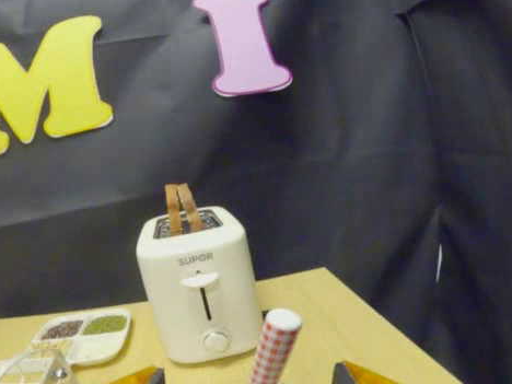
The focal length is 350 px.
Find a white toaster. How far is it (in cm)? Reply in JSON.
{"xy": [194, 263], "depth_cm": 34.4}
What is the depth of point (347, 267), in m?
0.753
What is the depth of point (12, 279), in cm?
61.8
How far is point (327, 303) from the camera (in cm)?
48.7
